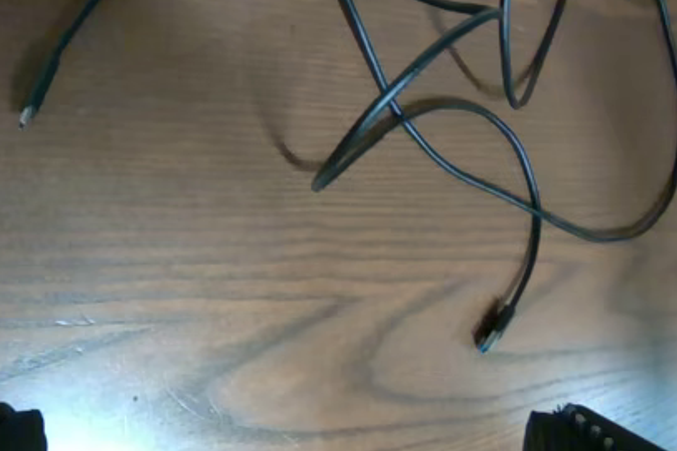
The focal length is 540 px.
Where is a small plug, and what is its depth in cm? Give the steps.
Pixel: (496, 318)
Edge pixels: (477, 348), (504, 306)
Size in pixels = √((504 - 477)² + (348 - 306)²) = 50 px
True size ≈ 3.4 cm
Distance from the camera = focal length · true size / size in pixels = 540 · 3.4 / 50 = 36.7 cm
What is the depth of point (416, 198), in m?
0.322
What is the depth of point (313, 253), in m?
0.289
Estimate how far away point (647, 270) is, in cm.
43.2
